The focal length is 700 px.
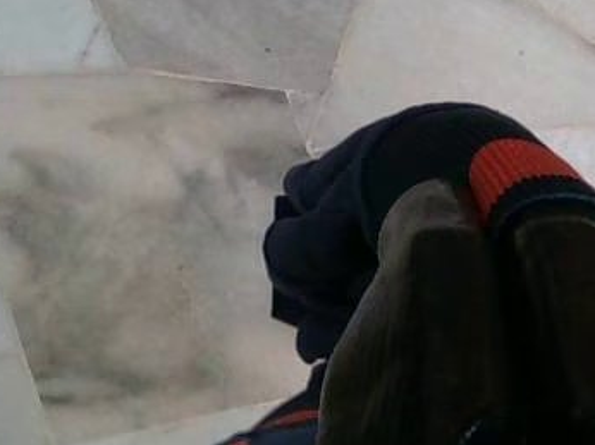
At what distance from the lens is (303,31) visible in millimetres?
680

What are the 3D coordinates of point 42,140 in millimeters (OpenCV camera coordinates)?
(-236, -77, 686)

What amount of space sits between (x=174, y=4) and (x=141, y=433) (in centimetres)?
40.5

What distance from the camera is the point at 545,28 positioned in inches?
26.07

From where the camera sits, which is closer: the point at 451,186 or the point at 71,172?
the point at 451,186

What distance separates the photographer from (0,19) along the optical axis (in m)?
0.708

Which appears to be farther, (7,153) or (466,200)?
(7,153)

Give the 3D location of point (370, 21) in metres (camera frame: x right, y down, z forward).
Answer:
(0.073, -0.197, 0.676)

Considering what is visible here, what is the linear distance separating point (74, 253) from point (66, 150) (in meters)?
0.098

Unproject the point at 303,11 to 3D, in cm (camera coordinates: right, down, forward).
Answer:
(0.8, -20.6, 68.3)

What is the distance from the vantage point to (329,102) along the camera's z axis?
66.8 cm

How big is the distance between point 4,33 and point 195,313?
1.074ft

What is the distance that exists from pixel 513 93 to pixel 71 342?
1.557 ft

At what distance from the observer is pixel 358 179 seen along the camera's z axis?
0.387 feet

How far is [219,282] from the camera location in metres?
0.652

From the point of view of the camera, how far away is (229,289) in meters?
0.651

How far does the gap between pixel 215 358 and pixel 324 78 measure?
0.282m

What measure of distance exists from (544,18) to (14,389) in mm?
608

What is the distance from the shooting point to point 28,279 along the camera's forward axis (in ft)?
2.191

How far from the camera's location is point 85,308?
0.659 m

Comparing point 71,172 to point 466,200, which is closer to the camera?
point 466,200
